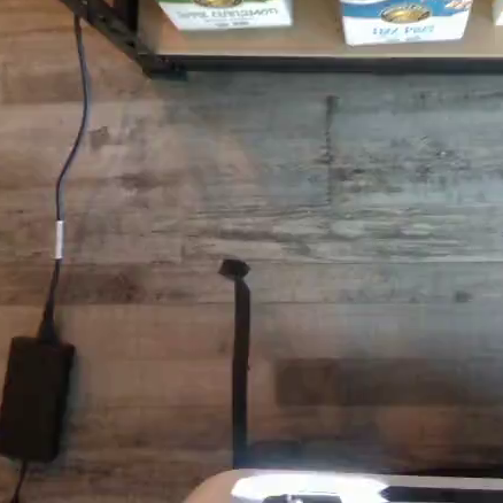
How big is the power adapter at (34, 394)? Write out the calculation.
Actual size: about 14.3 cm
Opposite edges: (24, 462), (43, 340)
Apparent size = sqrt((43 - 24)^2 + (462 - 340)^2) = 123 px
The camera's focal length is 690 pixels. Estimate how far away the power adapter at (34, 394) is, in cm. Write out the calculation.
Distance from the camera = focal length * actual size / apparent size = 690 * 14.3 / 123 = 80.2 cm
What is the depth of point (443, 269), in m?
0.811
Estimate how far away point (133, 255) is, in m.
0.838
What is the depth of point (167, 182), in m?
0.838
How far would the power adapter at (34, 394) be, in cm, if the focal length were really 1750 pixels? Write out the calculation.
Distance from the camera = focal length * actual size / apparent size = 1750 * 14.3 / 123 = 203.5 cm
